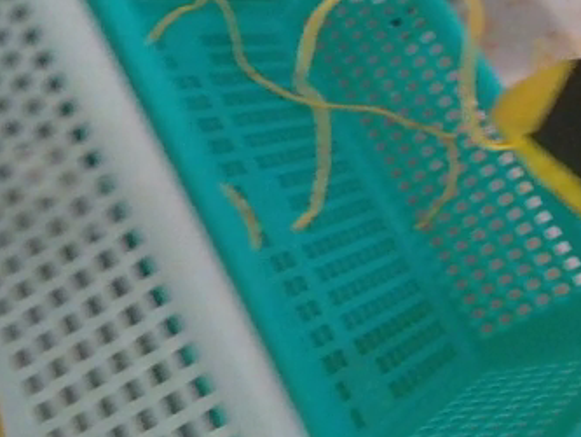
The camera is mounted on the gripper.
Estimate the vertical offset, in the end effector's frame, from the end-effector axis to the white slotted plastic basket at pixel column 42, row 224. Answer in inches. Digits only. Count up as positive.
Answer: -2.2
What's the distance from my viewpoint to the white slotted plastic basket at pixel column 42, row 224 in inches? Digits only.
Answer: 9.5
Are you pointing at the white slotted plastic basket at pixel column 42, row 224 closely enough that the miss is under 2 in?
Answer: no
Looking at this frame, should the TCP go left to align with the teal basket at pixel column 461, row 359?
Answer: no
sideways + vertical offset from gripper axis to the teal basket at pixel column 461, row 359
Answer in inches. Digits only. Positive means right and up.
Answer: (3.2, -9.1)
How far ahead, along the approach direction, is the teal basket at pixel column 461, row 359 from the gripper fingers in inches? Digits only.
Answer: 10.3
